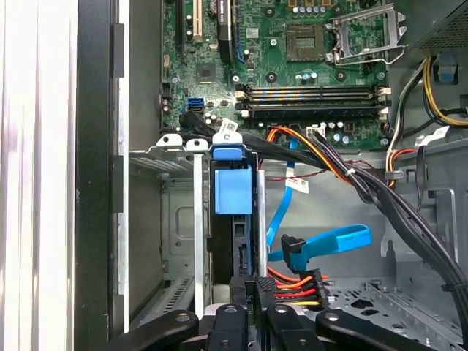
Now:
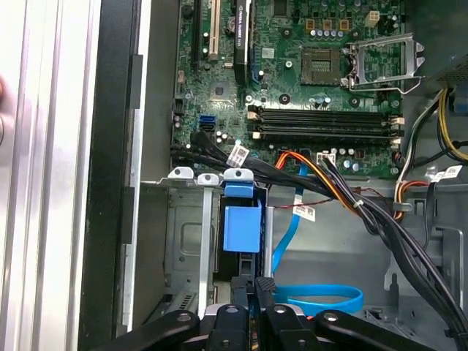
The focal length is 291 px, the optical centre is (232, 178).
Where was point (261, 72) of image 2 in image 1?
[246, 51]
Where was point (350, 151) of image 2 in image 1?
[339, 124]
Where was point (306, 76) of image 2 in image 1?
[291, 53]
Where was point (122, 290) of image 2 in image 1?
[116, 259]
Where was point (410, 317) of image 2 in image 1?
[408, 284]
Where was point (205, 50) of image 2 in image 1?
[189, 33]
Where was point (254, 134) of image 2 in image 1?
[243, 112]
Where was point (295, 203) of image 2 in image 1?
[287, 176]
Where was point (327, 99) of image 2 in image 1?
[313, 75]
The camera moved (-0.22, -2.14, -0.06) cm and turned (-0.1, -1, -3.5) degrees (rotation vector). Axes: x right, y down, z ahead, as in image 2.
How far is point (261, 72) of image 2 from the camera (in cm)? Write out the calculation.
In image 1: (246, 51)
Lens distortion: small
With the camera's turn undone = (246, 51) rotated by (0.1, 1, 3.5) degrees = (259, 51)
Disparity in y = 51 - 72 = -21 px
Pixels from centre = 51 - 178 = -127 px
Depth = (focal length * move down - pixels from centre * move ahead) / disparity = (291 * (-2.14) - (-127) * (-0.06)) / (-21) = (-622.74 - 7.62) / (-21) = -630.36 / (-21) = 30.0 cm
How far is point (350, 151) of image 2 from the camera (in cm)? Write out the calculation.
In image 1: (339, 124)
Lens distortion: small
With the camera's turn undone = (339, 124) rotated by (0.1, 1, 3.5) degrees = (348, 130)
Disparity in y = 130 - 151 = -21 px
Pixels from centre = 130 - 178 = -48 px
Depth = (focal length * move down - pixels from centre * move ahead) / disparity = (291 * (-2.14) - (-48) * (-0.06)) / (-21) = (-622.74 - 2.88) / (-21) = -625.62 / (-21) = 29.8 cm
